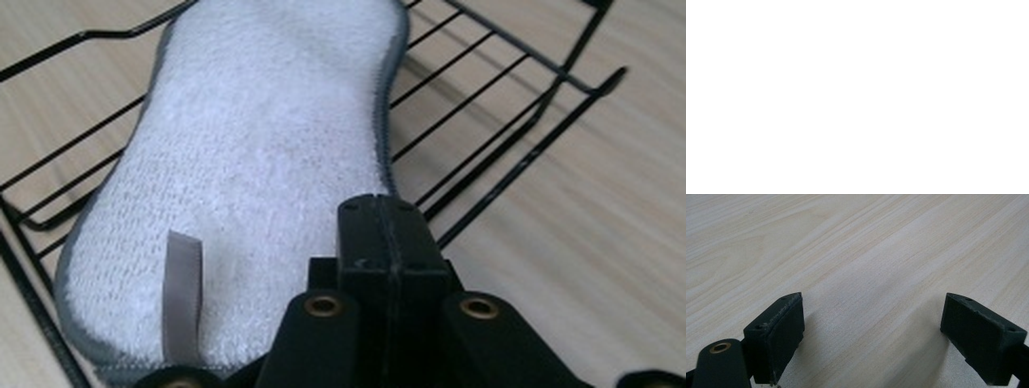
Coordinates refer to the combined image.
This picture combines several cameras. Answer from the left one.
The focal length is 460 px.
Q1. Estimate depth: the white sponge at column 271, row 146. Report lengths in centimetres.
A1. ~13.1 cm

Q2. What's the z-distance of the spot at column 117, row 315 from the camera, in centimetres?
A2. ~9.9 cm

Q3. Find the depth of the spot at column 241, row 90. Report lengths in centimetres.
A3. ~15.3 cm

